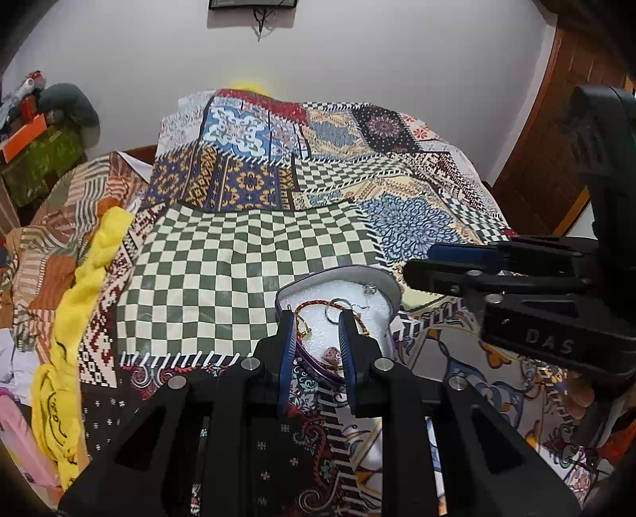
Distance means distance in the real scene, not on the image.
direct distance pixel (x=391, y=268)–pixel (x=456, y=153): 539 mm.
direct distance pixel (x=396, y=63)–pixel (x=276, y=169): 1204 mm.
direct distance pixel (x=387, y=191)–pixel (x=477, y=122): 1701 mm.
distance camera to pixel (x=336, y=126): 586 mm.
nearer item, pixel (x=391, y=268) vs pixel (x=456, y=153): Pixel (x=391, y=268).
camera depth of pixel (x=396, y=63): 981 mm.
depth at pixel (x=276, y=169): 378 mm.
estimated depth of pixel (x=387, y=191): 341 mm.
